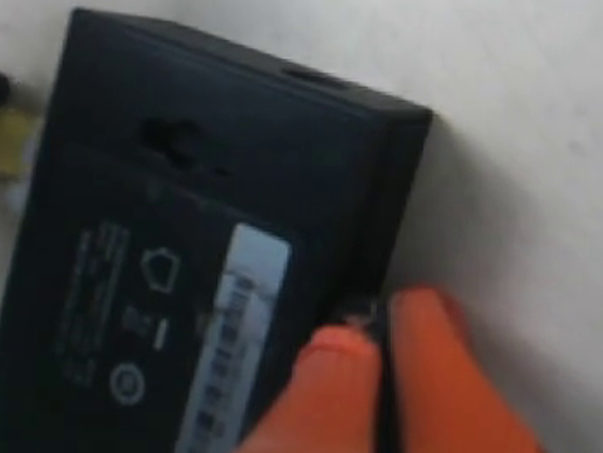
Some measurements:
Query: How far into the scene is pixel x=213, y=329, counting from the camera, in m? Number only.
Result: 0.129
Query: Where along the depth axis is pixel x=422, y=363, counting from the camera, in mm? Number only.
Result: 96
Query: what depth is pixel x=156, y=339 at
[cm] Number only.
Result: 13.5
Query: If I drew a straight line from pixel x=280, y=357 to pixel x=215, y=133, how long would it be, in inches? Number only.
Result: 1.3
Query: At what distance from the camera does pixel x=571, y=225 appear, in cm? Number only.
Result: 12.9
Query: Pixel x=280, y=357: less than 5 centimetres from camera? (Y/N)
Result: N
